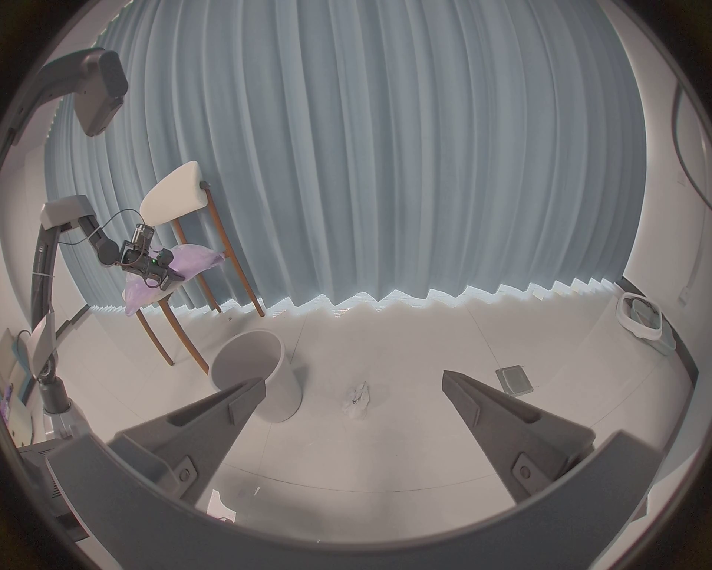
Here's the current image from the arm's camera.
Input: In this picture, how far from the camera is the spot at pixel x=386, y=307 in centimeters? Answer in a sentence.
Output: The spot at pixel x=386, y=307 sits about 95.5 centimetres away.
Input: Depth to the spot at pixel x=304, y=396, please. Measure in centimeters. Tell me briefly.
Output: 58.9 centimetres.
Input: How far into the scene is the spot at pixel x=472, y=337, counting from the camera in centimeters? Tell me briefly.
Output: Close to 71.8 centimetres.
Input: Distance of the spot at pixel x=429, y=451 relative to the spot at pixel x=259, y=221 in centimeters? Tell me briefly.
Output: About 106.3 centimetres apart.
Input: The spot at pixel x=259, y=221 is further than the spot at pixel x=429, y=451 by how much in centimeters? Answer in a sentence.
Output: It's 39.4 centimetres farther away.
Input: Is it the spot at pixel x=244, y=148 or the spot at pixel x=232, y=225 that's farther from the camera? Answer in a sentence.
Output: The spot at pixel x=232, y=225 is further.
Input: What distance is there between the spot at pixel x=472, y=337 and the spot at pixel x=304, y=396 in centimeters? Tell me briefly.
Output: Estimated: 69.9 centimetres.
